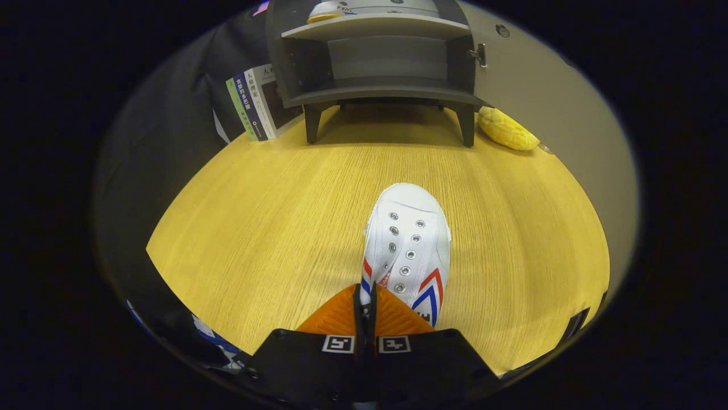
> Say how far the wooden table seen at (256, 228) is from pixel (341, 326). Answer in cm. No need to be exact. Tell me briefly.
A string stretched from the wooden table seen at (256, 228) to pixel (341, 326) would measure 21 cm.
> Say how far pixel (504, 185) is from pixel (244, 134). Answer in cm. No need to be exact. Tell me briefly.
A string stretched from pixel (504, 185) to pixel (244, 134) would measure 76 cm.
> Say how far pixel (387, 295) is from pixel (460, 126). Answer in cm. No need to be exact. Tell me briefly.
A string stretched from pixel (387, 295) to pixel (460, 126) would measure 36 cm.
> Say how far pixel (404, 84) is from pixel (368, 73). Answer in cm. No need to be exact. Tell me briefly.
A string stretched from pixel (404, 84) to pixel (368, 73) would measure 25 cm.
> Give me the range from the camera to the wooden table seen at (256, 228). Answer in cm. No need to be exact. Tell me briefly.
Looking through the camera, the wooden table seen at (256, 228) is about 23 cm away.
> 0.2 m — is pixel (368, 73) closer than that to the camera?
nope
